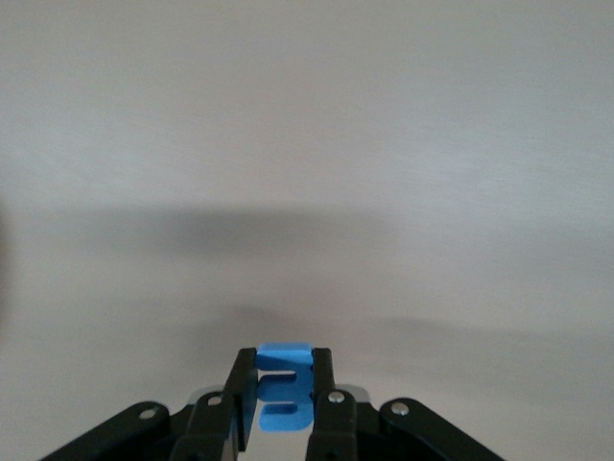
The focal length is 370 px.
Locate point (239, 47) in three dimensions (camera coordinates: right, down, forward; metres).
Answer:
(-0.043, -0.114, 0.228)

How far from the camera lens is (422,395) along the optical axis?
0.761ft

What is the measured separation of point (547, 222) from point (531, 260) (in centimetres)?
2.5

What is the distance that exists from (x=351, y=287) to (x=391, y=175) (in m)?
0.07

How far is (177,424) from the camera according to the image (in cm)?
11.1

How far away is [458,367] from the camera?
229 millimetres

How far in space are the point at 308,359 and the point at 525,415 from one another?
0.556ft

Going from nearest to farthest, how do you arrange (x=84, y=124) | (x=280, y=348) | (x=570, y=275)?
(x=280, y=348), (x=570, y=275), (x=84, y=124)

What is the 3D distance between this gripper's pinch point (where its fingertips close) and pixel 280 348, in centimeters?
2.1

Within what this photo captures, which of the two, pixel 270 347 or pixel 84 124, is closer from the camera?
pixel 270 347

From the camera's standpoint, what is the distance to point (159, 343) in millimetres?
246

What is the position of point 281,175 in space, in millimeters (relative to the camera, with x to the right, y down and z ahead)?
(-17, -35, 231)

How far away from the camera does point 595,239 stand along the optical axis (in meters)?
0.22

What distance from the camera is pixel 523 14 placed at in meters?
0.21

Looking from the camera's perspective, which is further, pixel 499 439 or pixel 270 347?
pixel 499 439

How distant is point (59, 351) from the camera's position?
254mm

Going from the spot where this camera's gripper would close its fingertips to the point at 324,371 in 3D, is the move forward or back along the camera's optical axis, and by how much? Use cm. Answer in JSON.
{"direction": "back", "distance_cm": 2.7}

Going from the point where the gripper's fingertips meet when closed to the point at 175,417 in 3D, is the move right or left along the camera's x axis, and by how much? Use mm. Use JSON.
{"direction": "left", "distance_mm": 31}

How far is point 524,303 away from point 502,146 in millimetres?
95

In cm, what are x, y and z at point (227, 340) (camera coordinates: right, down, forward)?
(-5.3, 7.1, 24.2)

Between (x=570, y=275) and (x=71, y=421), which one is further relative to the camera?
(x=71, y=421)

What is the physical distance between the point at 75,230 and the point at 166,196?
69 millimetres

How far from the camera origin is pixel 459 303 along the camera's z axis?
0.23 m

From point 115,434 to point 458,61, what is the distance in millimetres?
239

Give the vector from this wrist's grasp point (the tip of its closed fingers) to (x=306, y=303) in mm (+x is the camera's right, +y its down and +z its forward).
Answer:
(9, -14, 71)

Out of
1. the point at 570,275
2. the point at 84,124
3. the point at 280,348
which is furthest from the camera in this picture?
the point at 84,124

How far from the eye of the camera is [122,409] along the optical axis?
0.25 m
